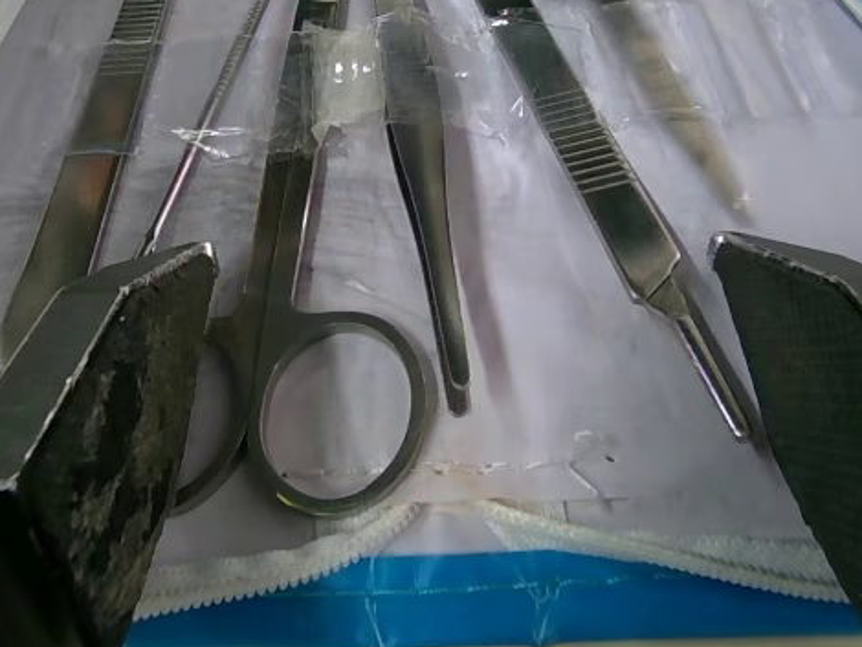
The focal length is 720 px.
**Question:** What would you say the width of the handle located at x=294, y=332 is?
**Answer:** 22 millimetres

